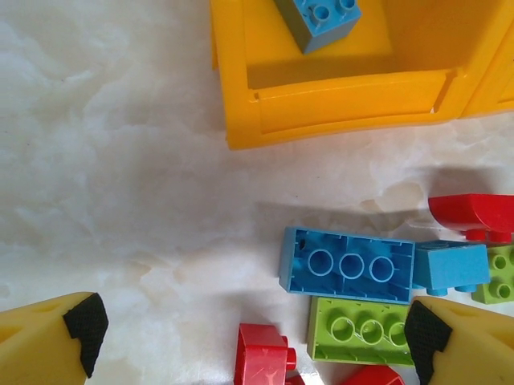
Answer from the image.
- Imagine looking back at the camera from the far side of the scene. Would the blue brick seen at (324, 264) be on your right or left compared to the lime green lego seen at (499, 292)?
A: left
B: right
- B
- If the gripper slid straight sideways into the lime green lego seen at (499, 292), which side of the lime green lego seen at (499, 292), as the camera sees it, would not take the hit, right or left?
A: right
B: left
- A
